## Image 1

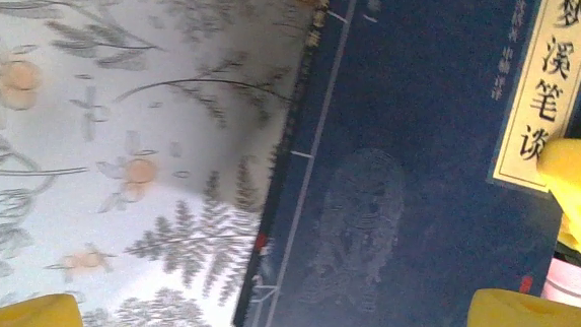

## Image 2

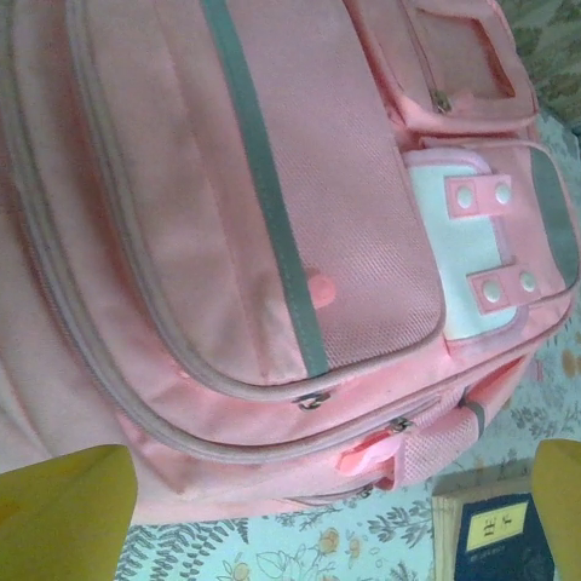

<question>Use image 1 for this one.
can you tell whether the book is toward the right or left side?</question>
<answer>Right</answer>
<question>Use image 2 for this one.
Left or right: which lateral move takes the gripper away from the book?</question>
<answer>Left</answer>
